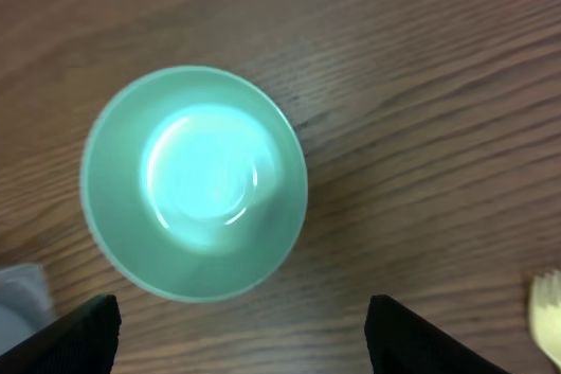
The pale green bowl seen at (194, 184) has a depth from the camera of 222 mm.
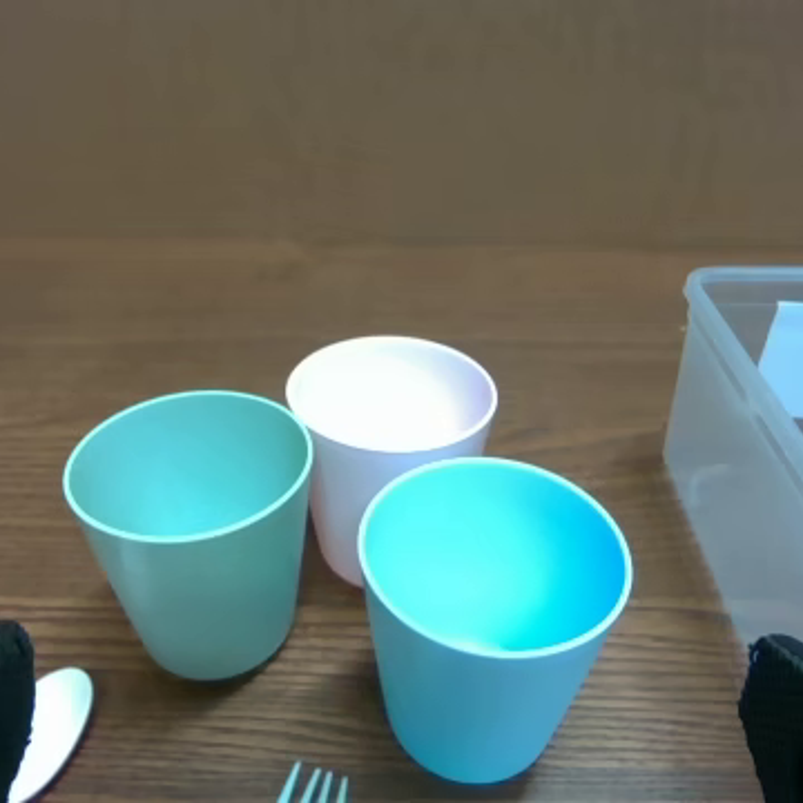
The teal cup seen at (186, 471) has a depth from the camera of 276 mm.
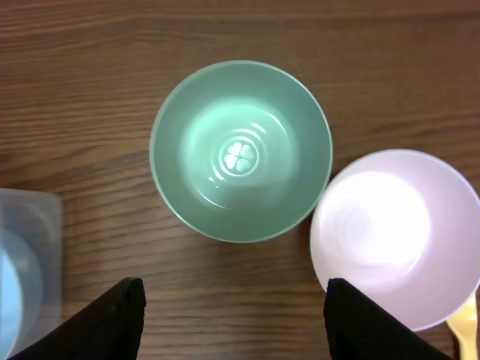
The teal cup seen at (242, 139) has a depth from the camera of 258 mm.
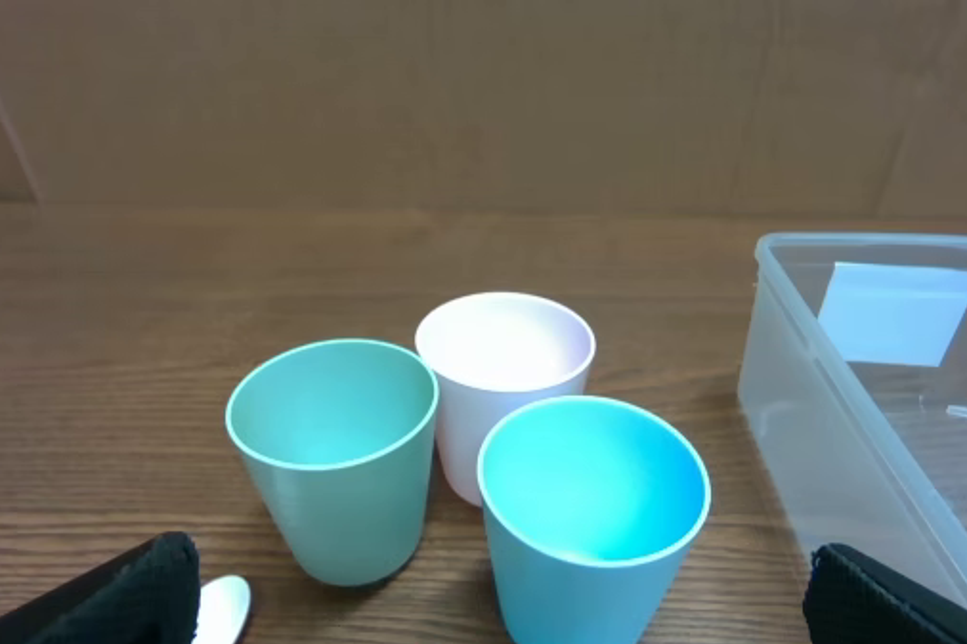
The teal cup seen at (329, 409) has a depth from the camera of 277 mm.
